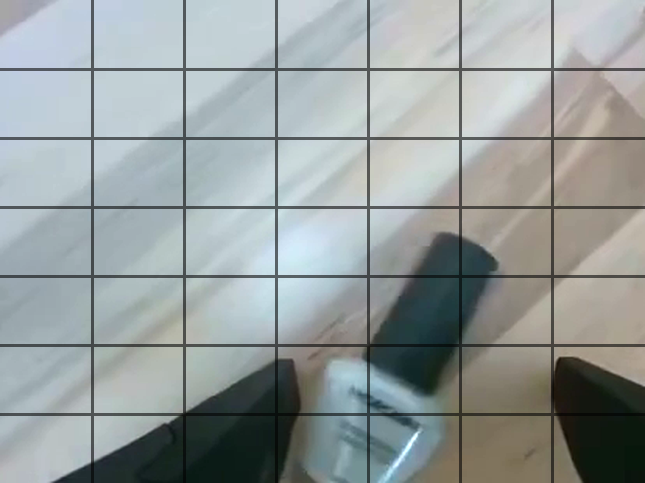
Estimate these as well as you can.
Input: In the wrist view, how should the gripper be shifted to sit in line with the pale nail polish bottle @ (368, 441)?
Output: Left: 1.3 cm, down: 0.9 cm
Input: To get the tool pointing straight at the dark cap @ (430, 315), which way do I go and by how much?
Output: Right: 0.0 cm, up: 1.1 cm
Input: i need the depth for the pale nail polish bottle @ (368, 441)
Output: 10.0 cm
